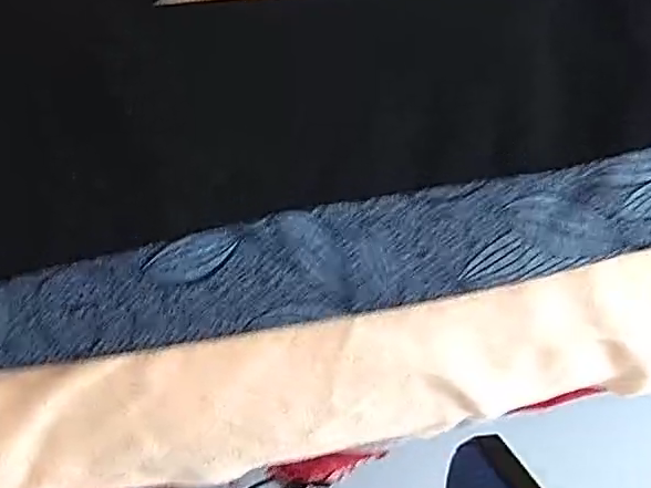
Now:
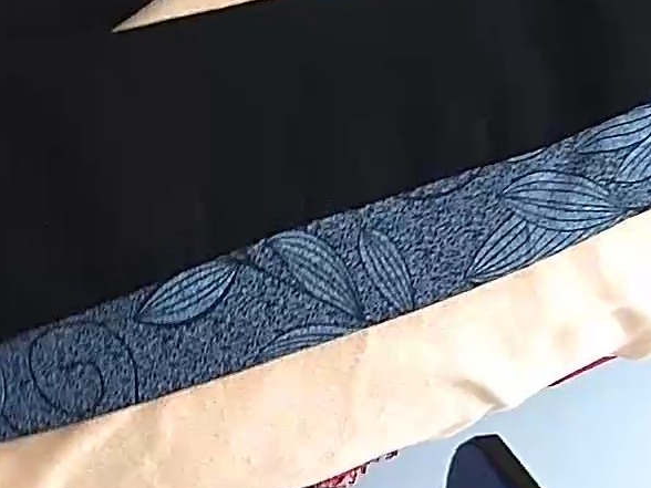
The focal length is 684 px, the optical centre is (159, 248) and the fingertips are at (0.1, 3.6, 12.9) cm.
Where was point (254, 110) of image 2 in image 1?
[278, 94]
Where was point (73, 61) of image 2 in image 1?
[119, 26]
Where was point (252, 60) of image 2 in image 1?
[287, 48]
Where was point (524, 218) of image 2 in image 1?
[521, 235]
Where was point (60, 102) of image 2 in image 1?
[99, 62]
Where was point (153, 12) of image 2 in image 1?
out of view
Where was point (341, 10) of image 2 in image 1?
[377, 11]
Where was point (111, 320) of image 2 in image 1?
[118, 269]
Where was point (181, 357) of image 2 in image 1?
[177, 314]
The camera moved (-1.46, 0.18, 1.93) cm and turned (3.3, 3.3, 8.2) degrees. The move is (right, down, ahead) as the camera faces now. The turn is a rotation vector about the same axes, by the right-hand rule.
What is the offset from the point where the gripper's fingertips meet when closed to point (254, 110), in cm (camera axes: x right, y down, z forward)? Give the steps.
Match in image 1: (278, 94)
Lens distortion: small
Corrected for the turn = (278, 94) rotated by (-3.3, -3.3, -8.2) degrees = (217, 124)
Parallax in x = 217 - 254 = -37 px
Pixels from centre = 217 - 159 = 58 px
Depth = (focal length * move right - pixels from centre * move ahead) / parallax = (684 * (-1.46) - 58 * 1.93) / (-37) = (-998.64 - 111.94) / (-37) = -1110.58 / (-37) = 30.0 cm
Right of the camera: about 4.2 cm
Down from the camera: about -6.2 cm
Offset = (right, down, depth) - fingertips = (4.2, -6.2, 30.0) - (0.1, 3.6, 12.9) = (4.1, -9.8, 17.1) cm
Between the fingers? no
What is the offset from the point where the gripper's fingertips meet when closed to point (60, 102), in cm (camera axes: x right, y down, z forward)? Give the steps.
Match in image 1: (99, 62)
Lens distortion: small
Corrected for the turn = (99, 62) rotated by (-3.3, -3.3, -8.2) degrees = (37, 115)
Parallax in x = 37 - 60 = -23 px
Pixels from centre = 37 - 159 = -122 px
Depth = (focal length * move right - pixels from centre * move ahead) / parallax = (684 * (-1.46) - (-122) * 1.93) / (-23) = (-998.64 - (-235.46)) / (-23) = -763.18 / (-23) = 33.2 cm
Right of the camera: about -4.9 cm
Down from the camera: about -7.3 cm
Offset = (right, down, depth) - fingertips = (-4.9, -7.3, 33.2) - (0.1, 3.6, 12.9) = (-5.0, -10.9, 20.3) cm
Between the fingers? no
